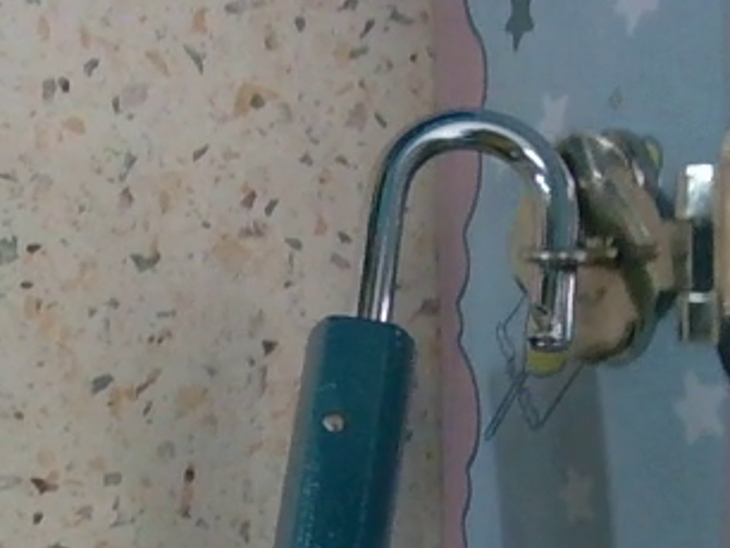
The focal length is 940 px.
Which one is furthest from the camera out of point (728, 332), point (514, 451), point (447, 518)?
point (447, 518)

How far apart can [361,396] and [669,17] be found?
0.139ft

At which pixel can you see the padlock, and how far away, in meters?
(344, 451), 0.083 meters

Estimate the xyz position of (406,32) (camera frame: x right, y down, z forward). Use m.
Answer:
(0.005, -0.033, 0.133)

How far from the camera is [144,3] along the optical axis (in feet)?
0.40

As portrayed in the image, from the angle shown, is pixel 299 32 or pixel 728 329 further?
pixel 299 32

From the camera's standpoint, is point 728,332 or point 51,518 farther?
point 51,518

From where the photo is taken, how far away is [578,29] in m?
0.10

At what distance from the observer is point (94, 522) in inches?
4.74

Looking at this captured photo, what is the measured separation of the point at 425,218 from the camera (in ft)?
0.44

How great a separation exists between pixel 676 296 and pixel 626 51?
24 mm

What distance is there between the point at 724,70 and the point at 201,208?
0.224 feet

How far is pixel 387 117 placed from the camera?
0.13 meters

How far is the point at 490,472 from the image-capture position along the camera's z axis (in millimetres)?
123

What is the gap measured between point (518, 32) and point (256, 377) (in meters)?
0.06

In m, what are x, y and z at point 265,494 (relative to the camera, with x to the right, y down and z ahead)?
(-0.014, 0.031, 0.128)

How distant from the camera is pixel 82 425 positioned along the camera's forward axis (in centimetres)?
11.9

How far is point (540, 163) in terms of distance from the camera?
0.09 m
